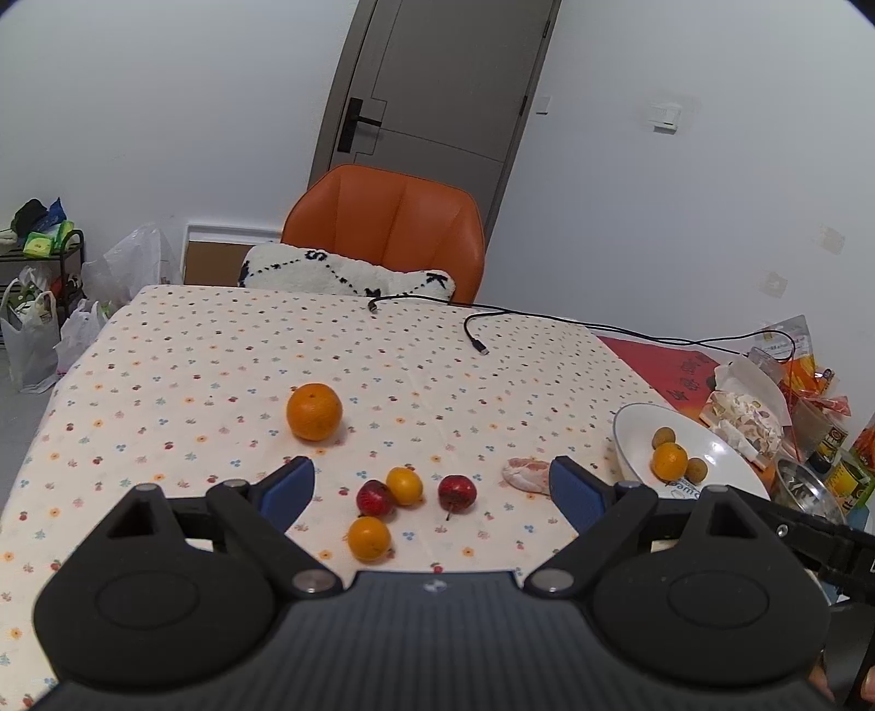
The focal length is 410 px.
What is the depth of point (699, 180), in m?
0.896
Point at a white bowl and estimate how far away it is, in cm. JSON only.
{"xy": [636, 420], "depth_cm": 39.4}
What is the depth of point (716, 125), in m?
0.807
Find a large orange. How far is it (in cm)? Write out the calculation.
Pixel: (314, 411)
Endpoints: (314, 383), (314, 441)
Span in the image = 441 - 383 = 58 px
Real span ≈ 4.2 cm
Distance = focal length * real span / span in the image = 410 * 4.2 / 58 = 29.7 cm
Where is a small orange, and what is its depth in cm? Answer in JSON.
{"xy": [670, 458], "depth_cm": 34.0}
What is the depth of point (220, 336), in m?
0.380
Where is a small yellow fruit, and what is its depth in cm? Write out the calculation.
Pixel: (402, 479)
Endpoints: (394, 468), (416, 502)
Span in the image = sqrt((416 - 394)^2 + (502 - 468)^2) = 40 px
Real span ≈ 2.7 cm
Distance = focal length * real span / span in the image = 410 * 2.7 / 40 = 27.7 cm
